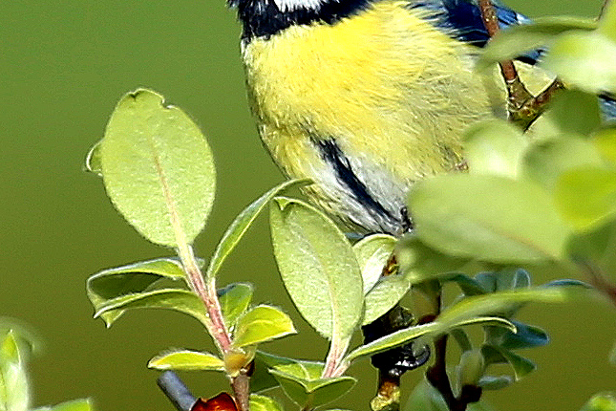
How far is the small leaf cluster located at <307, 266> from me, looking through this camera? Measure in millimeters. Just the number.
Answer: 358
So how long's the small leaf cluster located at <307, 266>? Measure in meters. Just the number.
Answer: 0.080
